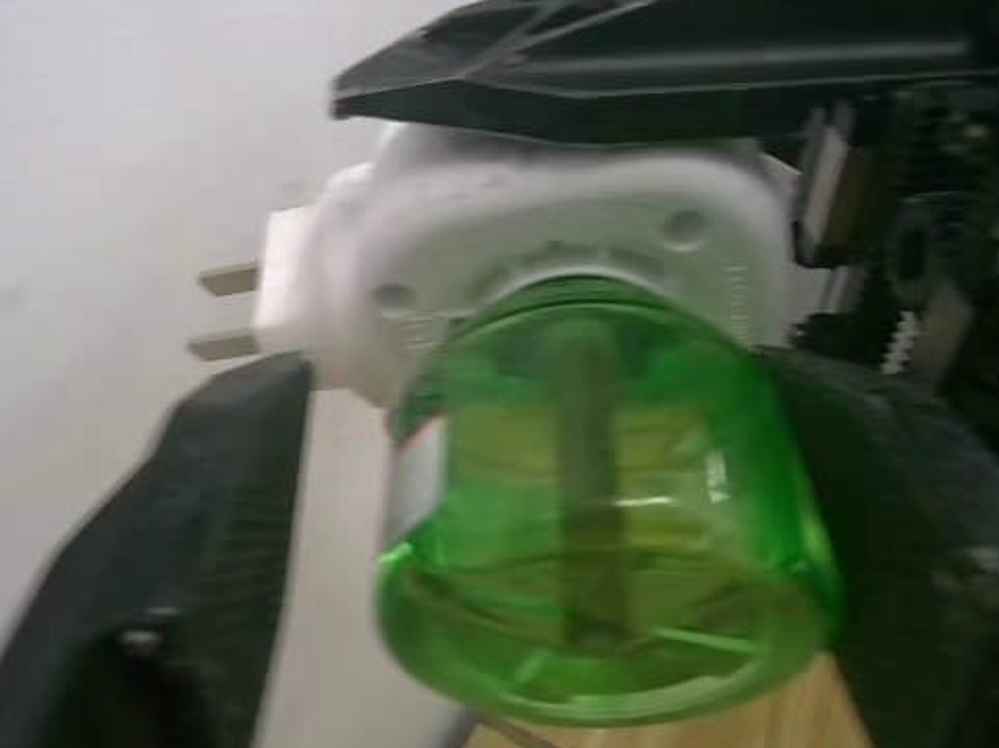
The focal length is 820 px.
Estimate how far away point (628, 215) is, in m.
0.092
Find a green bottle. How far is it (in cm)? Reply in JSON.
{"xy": [605, 557], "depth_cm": 7.8}
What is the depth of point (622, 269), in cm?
9.1
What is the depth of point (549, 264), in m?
0.092
